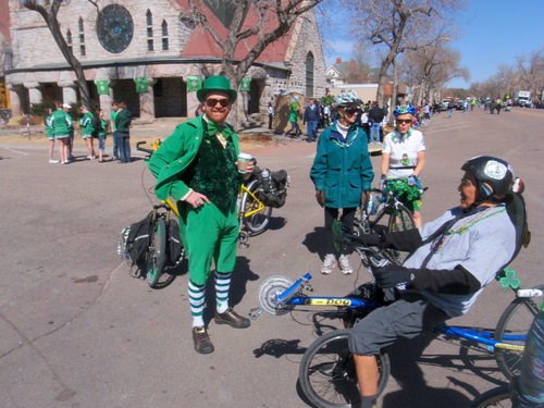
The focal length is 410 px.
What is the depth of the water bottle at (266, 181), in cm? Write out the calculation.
Endpoints: (265, 168), (266, 191)
Real size ≈ 32.7 cm
Apparent size = sqrt((266 - 265)^2 + (191 - 168)^2) = 23 px
Depth = focal length * real size / apparent size = 410 * 32.7 / 23 = 582.9 cm
